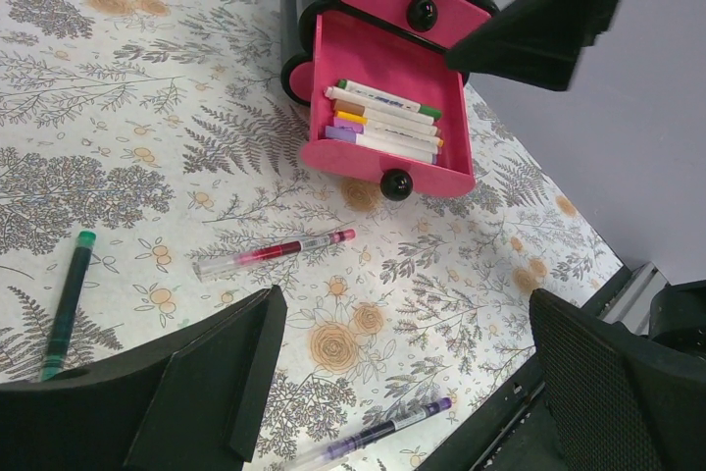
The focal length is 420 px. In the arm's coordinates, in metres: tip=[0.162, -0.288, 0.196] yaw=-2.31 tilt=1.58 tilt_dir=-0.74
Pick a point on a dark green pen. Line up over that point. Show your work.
Dark green pen: at (67, 309)
Spot straight below the gripper: (265, 431)
Offset right in the image ≈ -0.132 m
Offset up in the image ≈ 0.048 m
Image right, in the arm's axes = (cos(yaw), sin(yaw)) = (cos(-2.31), sin(-2.31)) = (-0.674, -0.739)
Image up, in the arm's axes = (-sin(yaw), cos(yaw)) = (0.739, -0.674)
Move = offset right × image right + offset up × image up = -0.132 × (-0.674, -0.739) + 0.048 × (0.739, -0.674) = (0.124, 0.065) m
Goal = tip + move = (0.162, -0.288) + (0.124, 0.065) = (0.286, -0.223) m
Length of the move = √(0.124² + 0.065²) = 0.140 m
Lined up before the move (within 0.02 m)? 0.140 ≥ 0.02, so no
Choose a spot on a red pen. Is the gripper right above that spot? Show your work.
Red pen: at (208, 269)
Spot straight below the gripper: (265, 431)
Offset right in the image ≈ -0.067 m
Offset up in the image ≈ 0.101 m
Image right, in the arm's axes = (cos(yaw), sin(yaw)) = (cos(-2.31), sin(-2.31)) = (-0.674, -0.739)
Image up, in the arm's axes = (-sin(yaw), cos(yaw)) = (0.739, -0.674)
Move = offset right × image right + offset up × image up = -0.067 × (-0.674, -0.739) + 0.101 × (0.739, -0.674) = (0.120, -0.019) m
Goal = tip + move = (0.162, -0.288) + (0.120, -0.019) = (0.282, -0.307) m
Length of the move = √(0.120² + (-0.019)²) = 0.121 m
Lined up (within 0.02 m)? 0.121 ≥ 0.02, so no
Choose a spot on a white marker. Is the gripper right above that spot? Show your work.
White marker: at (334, 93)
Spot straight below the gripper: (265, 431)
Offset right in the image ≈ -0.016 m, ignoring height (the point only appears right of the landing spot because of the viewpoint)
Offset up in the image ≈ 0.288 m
Image right, in the arm's axes = (cos(yaw), sin(yaw)) = (cos(-2.31), sin(-2.31)) = (-0.674, -0.739)
Image up, in the arm's axes = (-sin(yaw), cos(yaw)) = (0.739, -0.674)
Move = offset right × image right + offset up × image up = -0.016 × (-0.674, -0.739) + 0.288 × (0.739, -0.674) = (0.224, -0.182) m
Goal = tip + move = (0.162, -0.288) + (0.224, -0.182) = (0.386, -0.470) m
Length of the move = √(0.224² + (-0.182)²) = 0.289 m
Lined up (within 0.02 m)? 0.289 ≥ 0.02, so no
